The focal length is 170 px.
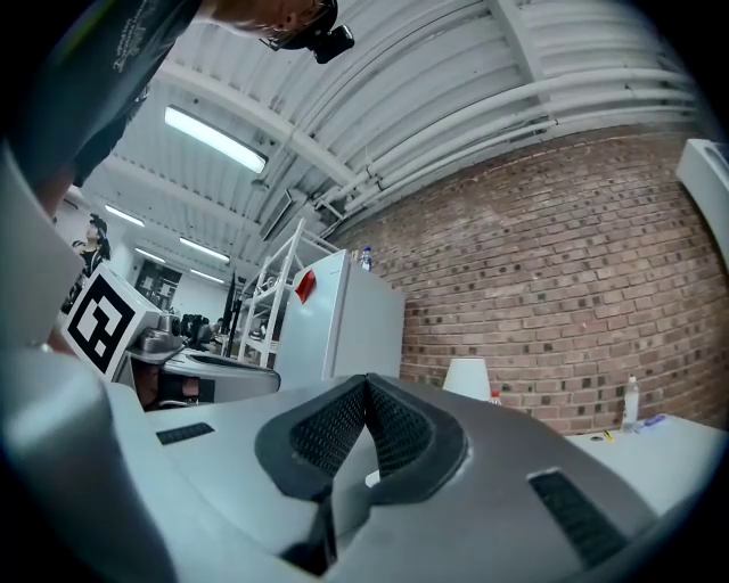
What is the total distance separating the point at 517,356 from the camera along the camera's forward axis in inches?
23.60

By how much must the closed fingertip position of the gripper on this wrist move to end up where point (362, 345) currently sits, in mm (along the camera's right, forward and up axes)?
(-5, 642, -197)

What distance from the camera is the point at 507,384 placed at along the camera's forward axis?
1.929ft

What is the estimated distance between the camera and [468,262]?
91.4 centimetres

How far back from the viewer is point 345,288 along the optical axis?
2.369ft

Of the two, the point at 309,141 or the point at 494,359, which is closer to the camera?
the point at 494,359

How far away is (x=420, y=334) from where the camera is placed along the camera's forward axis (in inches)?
38.75

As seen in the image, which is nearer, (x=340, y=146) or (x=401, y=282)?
(x=401, y=282)

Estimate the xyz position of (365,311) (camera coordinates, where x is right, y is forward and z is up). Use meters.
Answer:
(-0.002, 0.790, -0.100)

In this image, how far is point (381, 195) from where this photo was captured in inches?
57.90

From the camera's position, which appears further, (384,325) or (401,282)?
(401,282)

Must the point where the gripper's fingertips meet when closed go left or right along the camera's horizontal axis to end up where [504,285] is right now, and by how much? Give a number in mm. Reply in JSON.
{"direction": "right", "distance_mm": 714}

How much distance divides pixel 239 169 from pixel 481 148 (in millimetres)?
2516

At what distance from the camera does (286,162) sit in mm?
1535

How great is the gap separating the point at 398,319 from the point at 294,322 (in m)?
0.577

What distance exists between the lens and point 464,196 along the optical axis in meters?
1.059

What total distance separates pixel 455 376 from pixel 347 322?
19.37 inches

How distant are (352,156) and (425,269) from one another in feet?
4.554

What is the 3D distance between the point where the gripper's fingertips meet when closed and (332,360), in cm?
56.6

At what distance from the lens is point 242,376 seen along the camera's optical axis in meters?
0.115

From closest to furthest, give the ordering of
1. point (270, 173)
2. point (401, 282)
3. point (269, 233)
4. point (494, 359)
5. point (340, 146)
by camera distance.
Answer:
point (494, 359) < point (401, 282) < point (340, 146) < point (270, 173) < point (269, 233)

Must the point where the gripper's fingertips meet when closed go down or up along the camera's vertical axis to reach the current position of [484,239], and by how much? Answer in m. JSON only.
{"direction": "up", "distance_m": 0.349}

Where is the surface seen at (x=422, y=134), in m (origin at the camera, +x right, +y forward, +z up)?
(0.399, 0.939, 1.094)

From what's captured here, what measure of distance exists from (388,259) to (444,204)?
612 millimetres

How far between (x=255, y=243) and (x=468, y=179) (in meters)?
3.530

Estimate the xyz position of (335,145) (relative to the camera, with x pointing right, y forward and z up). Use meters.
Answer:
(-0.295, 1.391, 1.426)

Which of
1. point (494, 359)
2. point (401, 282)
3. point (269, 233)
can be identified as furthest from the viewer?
point (269, 233)
